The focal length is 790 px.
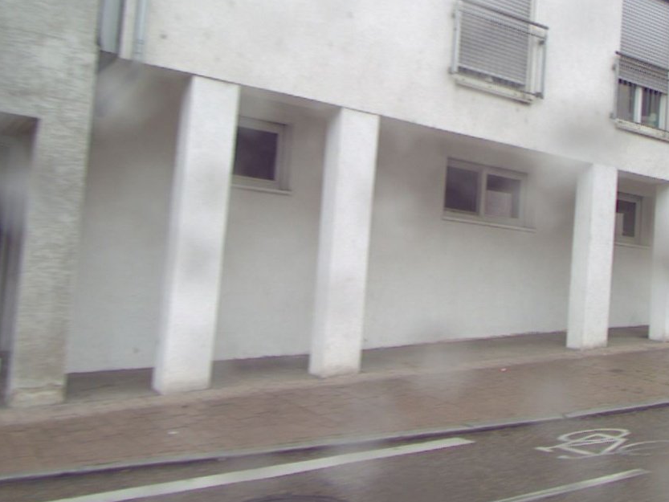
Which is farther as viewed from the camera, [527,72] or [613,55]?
[613,55]

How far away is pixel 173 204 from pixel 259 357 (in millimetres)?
2901

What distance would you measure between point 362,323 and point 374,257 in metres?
0.93

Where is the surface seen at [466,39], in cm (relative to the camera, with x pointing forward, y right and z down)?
(1038, 176, -270)

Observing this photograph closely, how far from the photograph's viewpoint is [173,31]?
27.0 ft

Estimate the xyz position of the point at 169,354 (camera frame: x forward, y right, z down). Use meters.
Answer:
(8.31, -1.71, 1.03)

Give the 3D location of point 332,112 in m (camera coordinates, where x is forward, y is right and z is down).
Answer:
(9.32, -0.01, -1.58)

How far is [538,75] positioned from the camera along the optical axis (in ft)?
35.8

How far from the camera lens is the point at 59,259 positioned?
774cm

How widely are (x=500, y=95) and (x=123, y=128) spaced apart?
16.3 feet

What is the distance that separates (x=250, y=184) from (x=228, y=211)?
1.53ft

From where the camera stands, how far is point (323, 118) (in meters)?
11.0

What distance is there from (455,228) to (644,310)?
11.2 feet

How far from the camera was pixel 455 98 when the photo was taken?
1020cm

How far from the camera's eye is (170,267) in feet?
27.2

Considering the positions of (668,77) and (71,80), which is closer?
(71,80)

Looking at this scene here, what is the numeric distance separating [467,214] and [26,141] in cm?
647

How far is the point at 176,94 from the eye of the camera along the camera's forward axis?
8.58 meters

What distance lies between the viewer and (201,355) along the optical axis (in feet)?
27.9

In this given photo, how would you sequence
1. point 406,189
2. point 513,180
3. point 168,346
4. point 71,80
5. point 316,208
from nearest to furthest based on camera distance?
point 71,80
point 168,346
point 316,208
point 406,189
point 513,180

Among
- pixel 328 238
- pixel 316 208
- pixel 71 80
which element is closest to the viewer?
pixel 71 80

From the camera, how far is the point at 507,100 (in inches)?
420

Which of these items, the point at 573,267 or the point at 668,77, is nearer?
the point at 573,267
